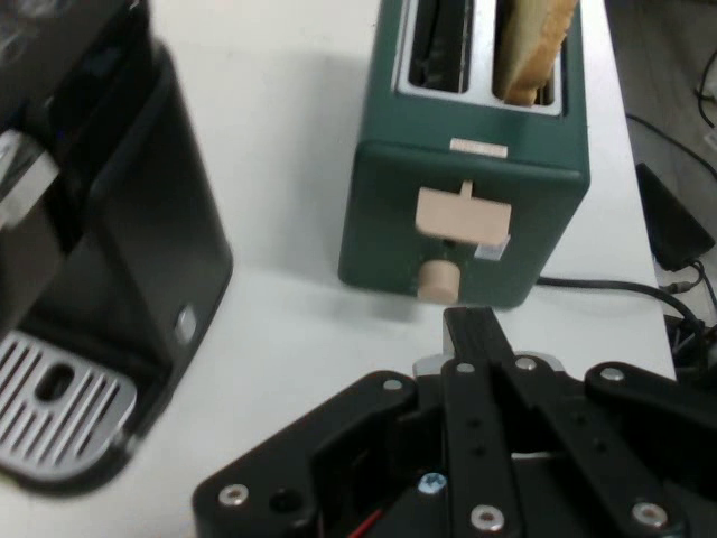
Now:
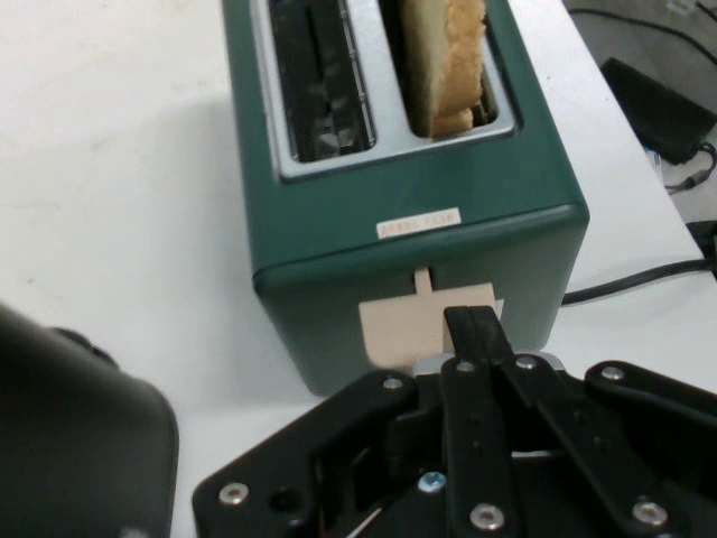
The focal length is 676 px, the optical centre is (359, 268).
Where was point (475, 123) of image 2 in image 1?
[535, 102]
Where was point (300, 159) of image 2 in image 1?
[412, 84]
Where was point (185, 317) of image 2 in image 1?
[258, 197]
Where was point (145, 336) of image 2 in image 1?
[224, 199]
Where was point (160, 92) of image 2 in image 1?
[288, 32]
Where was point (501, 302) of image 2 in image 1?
[508, 237]
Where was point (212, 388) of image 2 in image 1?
[264, 251]
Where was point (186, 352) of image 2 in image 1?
[252, 221]
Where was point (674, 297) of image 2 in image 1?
[626, 305]
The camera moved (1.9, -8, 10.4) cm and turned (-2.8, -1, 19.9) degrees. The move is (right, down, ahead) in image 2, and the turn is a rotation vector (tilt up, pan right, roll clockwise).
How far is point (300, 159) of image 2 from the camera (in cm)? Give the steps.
Match in image 1: (412, 84)
Lens distortion: small
With the camera's turn undone = (412, 84) rotated by (2.8, 1, -19.9) degrees = (352, 39)
Parallax in y = 39 - 159 = -120 px
Pixels from centre = 39 - 268 = -229 px
Depth = (focal length * move down - pixels from centre * move ahead) / parallax = (676 * (-8) - (-229) * 10.4) / (-120) = (-5408 - (-2381.6)) / (-120) = -3026.4 / (-120) = 25.2 cm
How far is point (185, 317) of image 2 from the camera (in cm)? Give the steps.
Match in image 1: (258, 197)
Lens distortion: small
With the camera's turn undone = (258, 197) rotated by (2.8, 1, -19.9) degrees = (245, 201)
Parallax in y = 201 - 317 = -116 px
Pixels from centre = 201 - 268 = -67 px
Depth = (focal length * move down - pixels from centre * move ahead) / parallax = (676 * (-8) - (-67) * 10.4) / (-116) = (-5408 - (-696.8)) / (-116) = -4711.2 / (-116) = 40.6 cm
